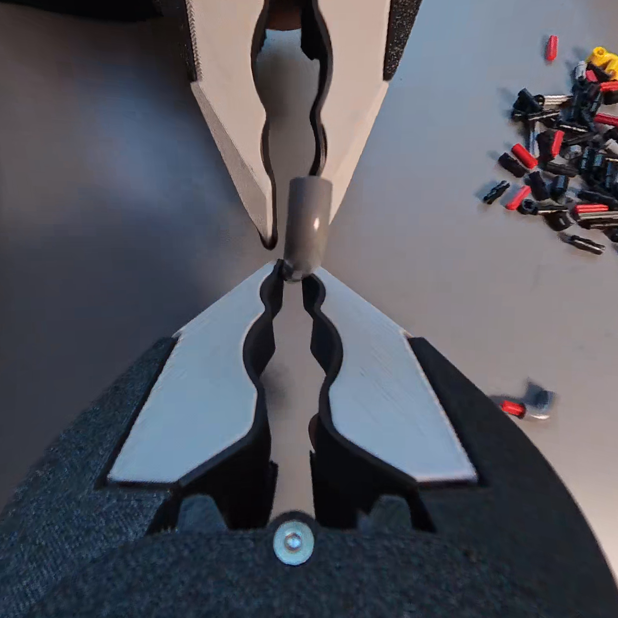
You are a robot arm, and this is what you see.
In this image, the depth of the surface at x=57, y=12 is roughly 22.2 centimetres.
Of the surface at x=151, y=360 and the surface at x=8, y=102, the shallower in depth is the surface at x=151, y=360.
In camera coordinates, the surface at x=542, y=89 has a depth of 22.1 centimetres.
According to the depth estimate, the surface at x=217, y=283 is 18.5 centimetres from the camera.
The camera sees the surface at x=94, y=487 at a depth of 6.2 centimetres.
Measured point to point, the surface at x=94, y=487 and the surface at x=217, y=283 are 13.1 centimetres apart.
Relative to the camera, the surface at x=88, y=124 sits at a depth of 20.4 centimetres.
